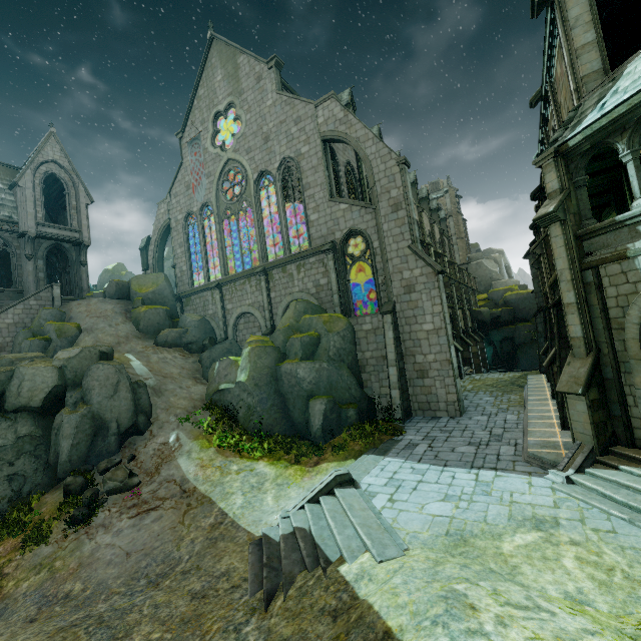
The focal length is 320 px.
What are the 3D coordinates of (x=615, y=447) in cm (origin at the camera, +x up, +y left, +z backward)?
(-346, -805, -875)

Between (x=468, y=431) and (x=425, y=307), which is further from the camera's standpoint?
(x=425, y=307)

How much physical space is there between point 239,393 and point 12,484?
32.2 feet

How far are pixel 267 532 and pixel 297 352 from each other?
29.1ft

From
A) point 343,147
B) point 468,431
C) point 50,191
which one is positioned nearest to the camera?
point 468,431

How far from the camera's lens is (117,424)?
48.7 feet

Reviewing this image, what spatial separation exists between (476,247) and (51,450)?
6948 centimetres

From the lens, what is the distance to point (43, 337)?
21578mm

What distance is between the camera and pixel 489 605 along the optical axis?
4.66 metres

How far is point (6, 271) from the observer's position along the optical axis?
29.8 m

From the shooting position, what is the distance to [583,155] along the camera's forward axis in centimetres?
917

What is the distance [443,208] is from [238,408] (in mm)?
56419

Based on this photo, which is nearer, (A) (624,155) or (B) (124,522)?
(A) (624,155)

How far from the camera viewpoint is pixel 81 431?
14.0 m

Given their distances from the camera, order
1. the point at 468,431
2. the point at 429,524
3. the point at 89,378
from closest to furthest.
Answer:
the point at 429,524 → the point at 468,431 → the point at 89,378

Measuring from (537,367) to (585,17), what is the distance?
4024 cm

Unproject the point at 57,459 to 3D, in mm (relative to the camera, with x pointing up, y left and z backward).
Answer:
(-6032, 11433, -13938)

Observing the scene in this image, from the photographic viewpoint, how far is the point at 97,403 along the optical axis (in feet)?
48.2

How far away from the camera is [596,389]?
893cm

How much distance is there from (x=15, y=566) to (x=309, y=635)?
11016 mm

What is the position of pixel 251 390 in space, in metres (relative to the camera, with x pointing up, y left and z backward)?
(-3.67, 3.61, -16.88)

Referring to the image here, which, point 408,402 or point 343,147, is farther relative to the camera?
point 343,147

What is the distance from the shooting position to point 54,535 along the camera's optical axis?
11195 mm
